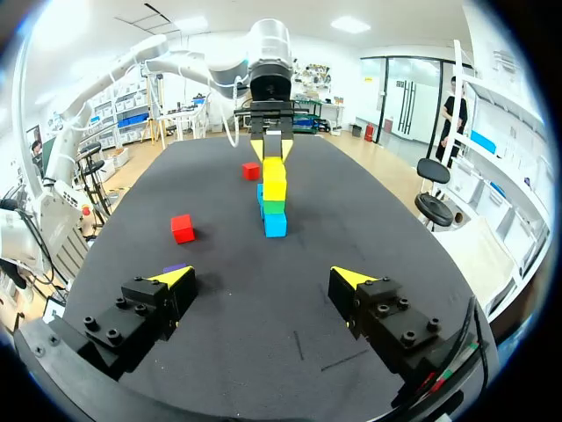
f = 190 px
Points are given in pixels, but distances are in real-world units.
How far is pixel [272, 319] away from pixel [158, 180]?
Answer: 42.5 cm
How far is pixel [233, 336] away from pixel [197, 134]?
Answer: 294.2 cm
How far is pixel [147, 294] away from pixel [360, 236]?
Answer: 30.7 cm
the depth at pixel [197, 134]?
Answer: 260.4 cm
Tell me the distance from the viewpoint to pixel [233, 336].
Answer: 15.7 cm
